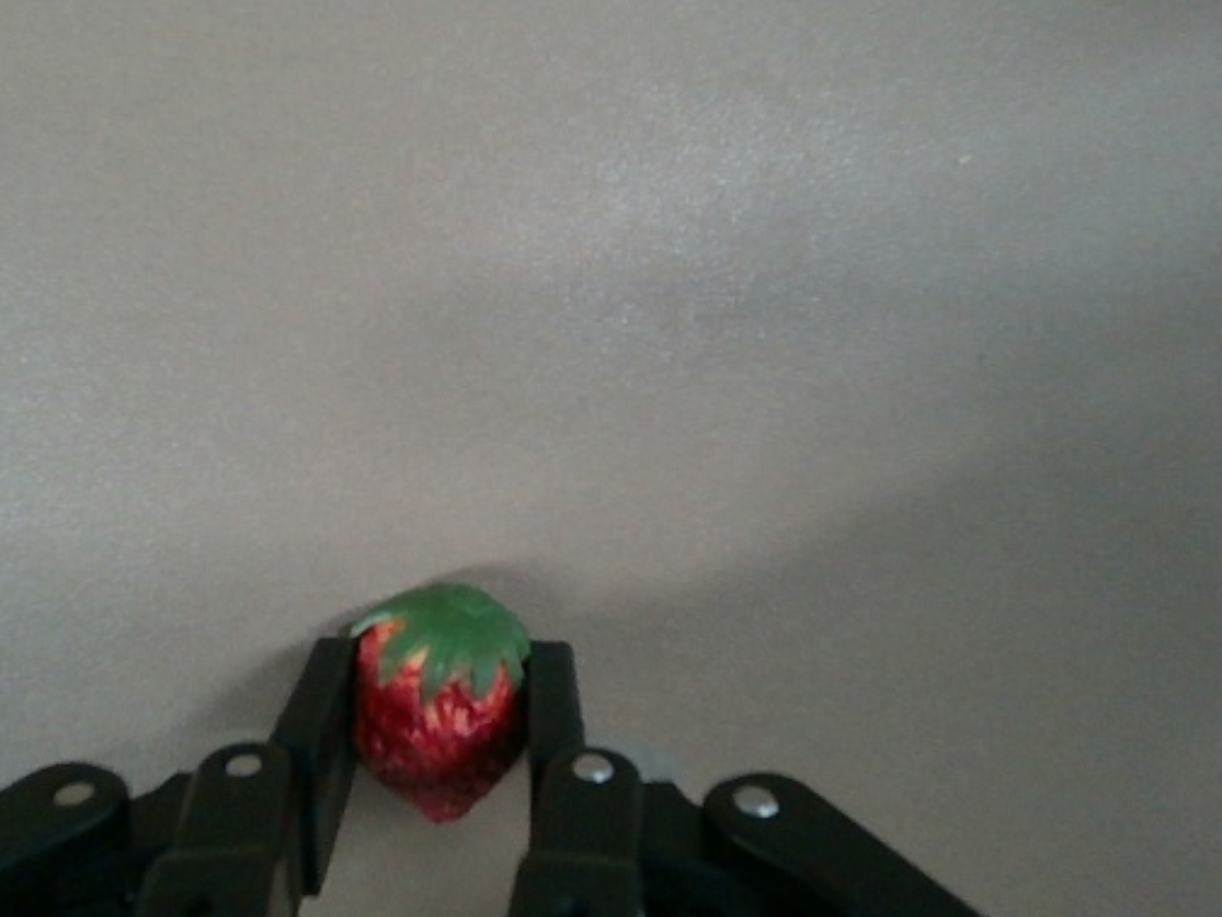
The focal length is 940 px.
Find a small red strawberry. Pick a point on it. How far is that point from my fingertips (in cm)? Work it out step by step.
Where the fingertips would meet: at (440, 732), depth: about 16.4 cm
Small red strawberry: at (440, 651), depth: about 14.4 cm
Ahead = object depth - fingertip depth = 14.4 - 16.4 = -2.0 cm
Right of the fingertips: about 0.1 cm
Down from the fingertips: about -2.0 cm
Total distance = sqrt(ahead^2 + right^2 + down^2) = sqrt((-2.0)^2 + 0.1^2 + (-2.0)^2) = 2.8 cm
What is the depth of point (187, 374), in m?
0.160
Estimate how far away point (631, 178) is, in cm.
17.2
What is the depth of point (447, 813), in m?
0.148
